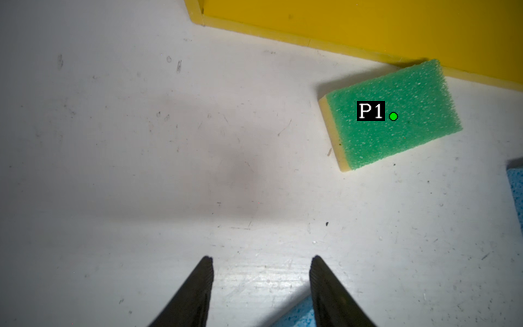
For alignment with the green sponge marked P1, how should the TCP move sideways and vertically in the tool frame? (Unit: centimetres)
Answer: 12.0 cm right, then 4.7 cm up
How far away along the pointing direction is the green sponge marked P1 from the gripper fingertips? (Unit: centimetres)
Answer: 10.0 cm
